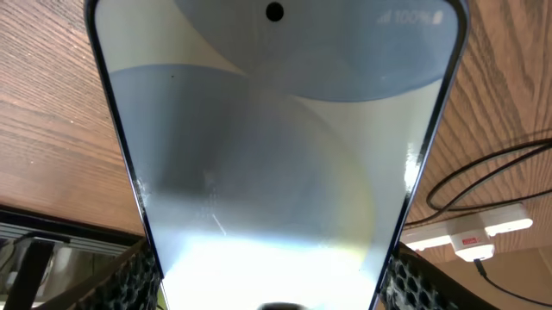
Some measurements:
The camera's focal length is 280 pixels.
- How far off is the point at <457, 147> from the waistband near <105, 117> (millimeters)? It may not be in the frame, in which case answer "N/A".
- N/A
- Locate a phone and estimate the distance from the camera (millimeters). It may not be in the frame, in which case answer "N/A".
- <276, 155>, 75mm
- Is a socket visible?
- Yes.
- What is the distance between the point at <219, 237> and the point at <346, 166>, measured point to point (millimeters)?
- Around 45mm.
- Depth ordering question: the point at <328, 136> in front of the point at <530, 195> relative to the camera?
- Yes.
